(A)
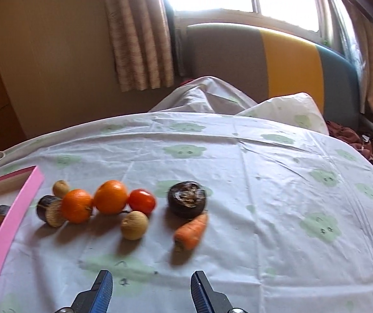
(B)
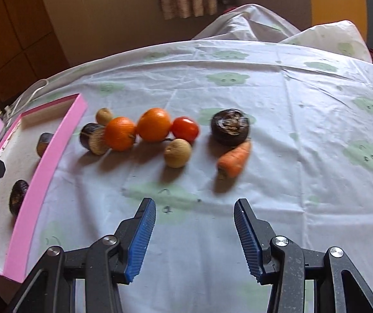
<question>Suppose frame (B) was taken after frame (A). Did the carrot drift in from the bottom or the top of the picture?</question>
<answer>the bottom</answer>
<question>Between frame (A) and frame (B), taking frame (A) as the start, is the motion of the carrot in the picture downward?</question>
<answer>no</answer>
